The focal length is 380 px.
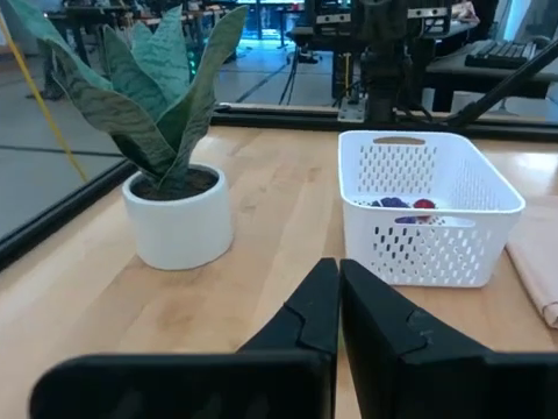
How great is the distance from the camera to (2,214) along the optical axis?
217.1 centimetres

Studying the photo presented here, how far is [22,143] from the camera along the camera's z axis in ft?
10.423

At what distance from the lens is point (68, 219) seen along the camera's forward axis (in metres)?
0.456

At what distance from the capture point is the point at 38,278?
0.369m

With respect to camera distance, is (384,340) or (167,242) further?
(167,242)

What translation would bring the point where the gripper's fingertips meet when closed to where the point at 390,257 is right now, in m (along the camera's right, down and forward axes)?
(0.076, 0.021, 0.205)

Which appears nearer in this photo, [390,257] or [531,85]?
[390,257]

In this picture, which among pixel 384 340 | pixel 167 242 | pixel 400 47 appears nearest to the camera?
pixel 384 340

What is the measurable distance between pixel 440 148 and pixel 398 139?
2.07 inches

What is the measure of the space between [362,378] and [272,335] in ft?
0.093

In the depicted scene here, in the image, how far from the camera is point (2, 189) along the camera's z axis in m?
2.455

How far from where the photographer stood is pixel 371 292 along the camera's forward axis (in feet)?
0.265

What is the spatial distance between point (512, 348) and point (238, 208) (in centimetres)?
32.1

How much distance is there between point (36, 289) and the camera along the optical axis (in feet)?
1.167

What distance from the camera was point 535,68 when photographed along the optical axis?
620 mm

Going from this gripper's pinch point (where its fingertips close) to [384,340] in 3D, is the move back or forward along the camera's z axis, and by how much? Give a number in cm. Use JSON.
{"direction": "back", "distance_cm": 4.5}

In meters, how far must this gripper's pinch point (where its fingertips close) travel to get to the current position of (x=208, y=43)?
0.239

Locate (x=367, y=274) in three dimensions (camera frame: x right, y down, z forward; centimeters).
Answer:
(2.2, 1.6, 9.3)

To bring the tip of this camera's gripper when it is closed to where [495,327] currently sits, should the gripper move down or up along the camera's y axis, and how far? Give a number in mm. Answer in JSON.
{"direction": "down", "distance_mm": 74}

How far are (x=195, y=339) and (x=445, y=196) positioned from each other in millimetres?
333

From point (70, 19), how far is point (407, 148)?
425.4cm

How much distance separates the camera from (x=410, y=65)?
0.647 m

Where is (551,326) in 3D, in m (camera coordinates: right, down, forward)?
(0.217, 0.093, 0.281)

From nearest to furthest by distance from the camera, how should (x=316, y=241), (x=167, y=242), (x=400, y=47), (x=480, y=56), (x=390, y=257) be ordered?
(x=390, y=257), (x=167, y=242), (x=316, y=241), (x=400, y=47), (x=480, y=56)

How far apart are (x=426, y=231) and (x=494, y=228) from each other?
5.2cm

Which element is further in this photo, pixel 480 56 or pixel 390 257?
pixel 480 56

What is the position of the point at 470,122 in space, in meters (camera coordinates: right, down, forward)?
(0.359, -0.162, 0.679)
